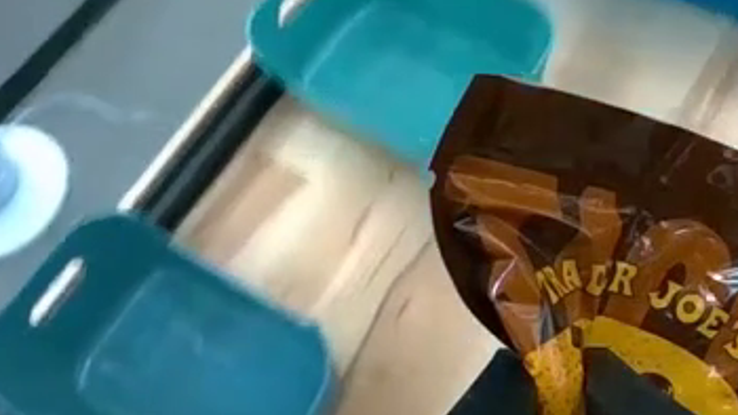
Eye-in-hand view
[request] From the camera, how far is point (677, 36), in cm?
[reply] 40.3
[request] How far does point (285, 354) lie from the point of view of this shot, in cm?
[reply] 36.7
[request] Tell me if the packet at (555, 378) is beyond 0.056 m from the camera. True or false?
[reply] True.
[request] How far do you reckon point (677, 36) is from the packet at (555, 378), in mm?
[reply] 378
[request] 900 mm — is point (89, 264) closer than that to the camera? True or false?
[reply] True.
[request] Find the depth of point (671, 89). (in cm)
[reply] 38.8
